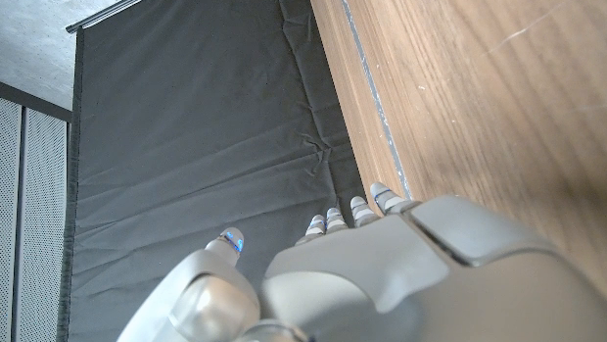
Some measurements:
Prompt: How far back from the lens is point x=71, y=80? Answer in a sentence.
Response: Along the camera's viewing axis, point x=71, y=80 is 1118 millimetres out.

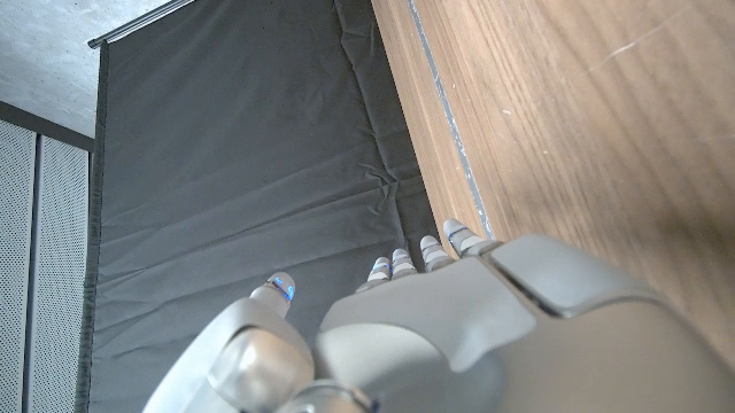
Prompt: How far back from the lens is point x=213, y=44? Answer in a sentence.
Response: Along the camera's viewing axis, point x=213, y=44 is 734 millimetres out.

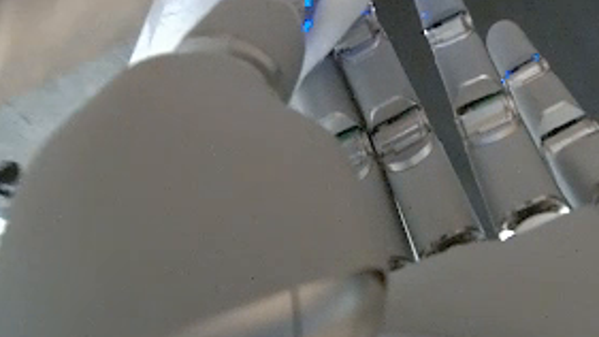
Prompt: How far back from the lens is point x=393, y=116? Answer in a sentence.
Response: Along the camera's viewing axis, point x=393, y=116 is 121 millimetres out.

